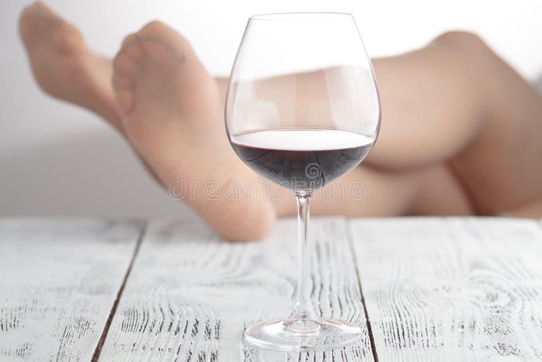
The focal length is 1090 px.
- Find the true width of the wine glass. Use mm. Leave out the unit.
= 95
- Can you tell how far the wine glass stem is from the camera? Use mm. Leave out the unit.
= 736
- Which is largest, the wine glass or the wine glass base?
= wine glass
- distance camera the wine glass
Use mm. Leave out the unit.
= 697
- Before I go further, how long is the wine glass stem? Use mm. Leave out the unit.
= 86
